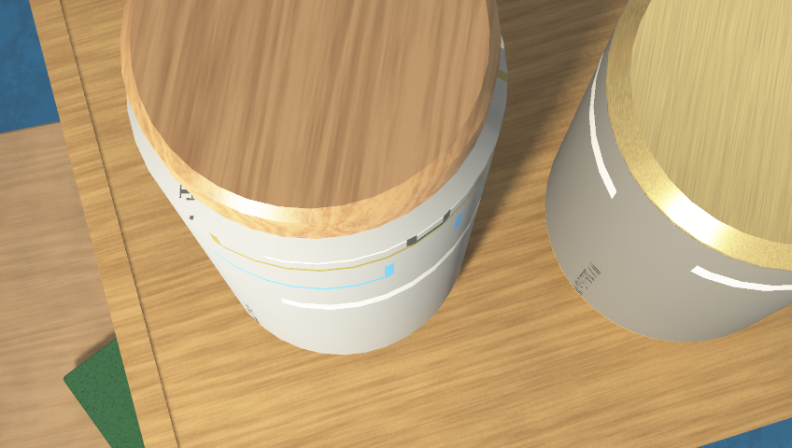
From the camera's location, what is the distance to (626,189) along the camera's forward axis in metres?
0.255

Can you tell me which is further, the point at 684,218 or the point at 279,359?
the point at 279,359

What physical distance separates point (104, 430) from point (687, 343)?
26.43 inches

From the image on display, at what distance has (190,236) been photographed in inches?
13.82

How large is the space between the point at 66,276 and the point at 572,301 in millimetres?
717

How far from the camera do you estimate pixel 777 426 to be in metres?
1.884

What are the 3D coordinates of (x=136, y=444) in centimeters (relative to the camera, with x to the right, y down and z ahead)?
(-19.3, 16.4, 93.2)

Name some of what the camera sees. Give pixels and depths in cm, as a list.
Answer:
- jar (321, 150): 20.0 cm

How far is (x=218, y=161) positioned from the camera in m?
0.199

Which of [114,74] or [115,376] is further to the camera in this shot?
[115,376]

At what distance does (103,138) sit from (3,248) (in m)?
0.683

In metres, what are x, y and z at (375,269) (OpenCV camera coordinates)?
(-0.004, 0.008, 0.230)

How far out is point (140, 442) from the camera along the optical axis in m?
0.932

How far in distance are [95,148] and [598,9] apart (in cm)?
15.1

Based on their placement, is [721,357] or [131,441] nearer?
[721,357]

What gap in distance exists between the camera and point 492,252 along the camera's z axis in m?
0.350

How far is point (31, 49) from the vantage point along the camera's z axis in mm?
2015

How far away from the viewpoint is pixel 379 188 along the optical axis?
0.198m
